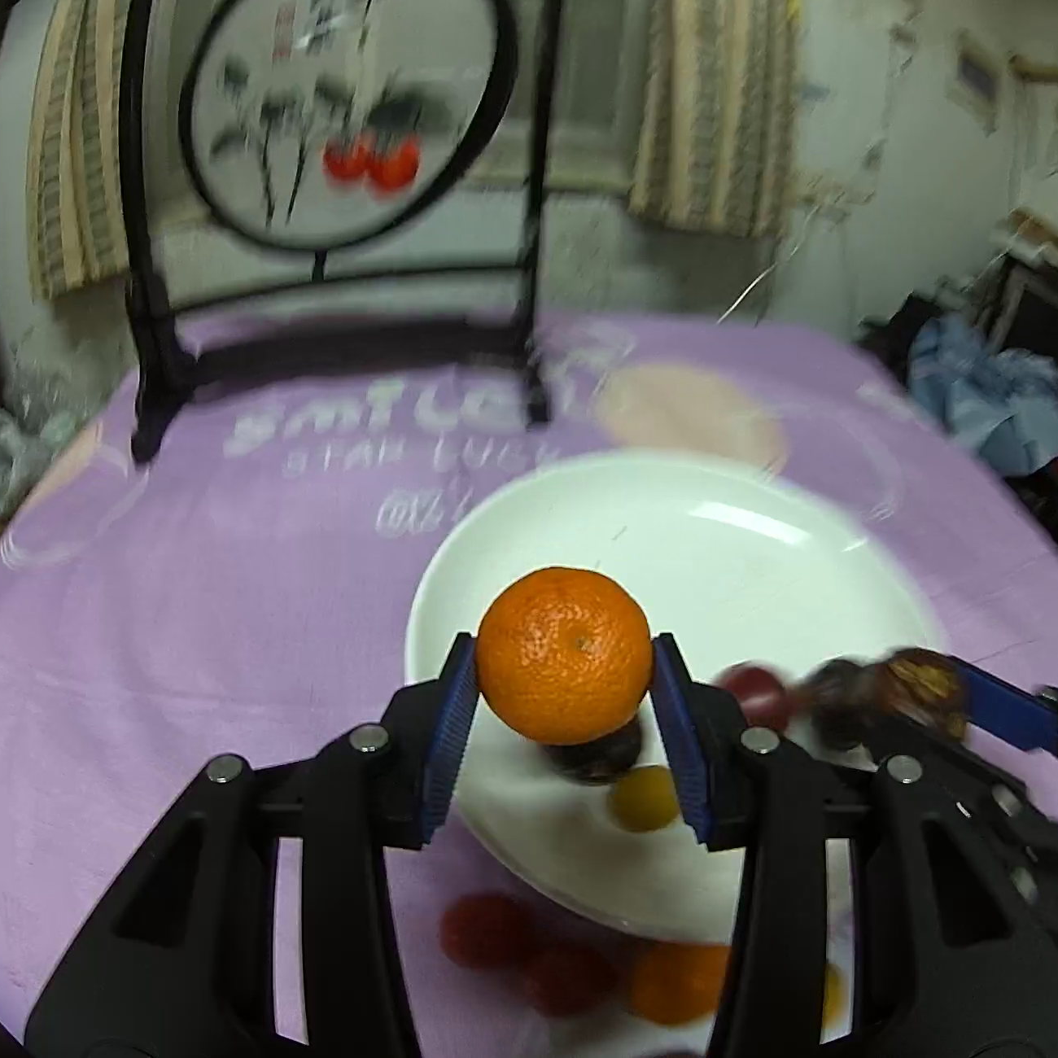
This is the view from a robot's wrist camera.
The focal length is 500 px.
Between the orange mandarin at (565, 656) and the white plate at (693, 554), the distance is 18.1 cm.
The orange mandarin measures 4.0 cm across.
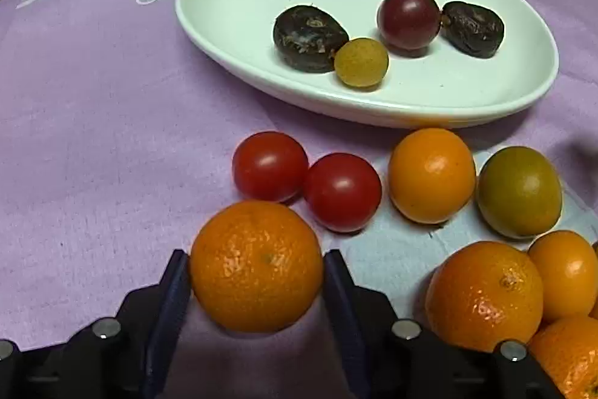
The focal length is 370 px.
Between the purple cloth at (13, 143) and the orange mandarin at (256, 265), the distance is 16.8 cm.
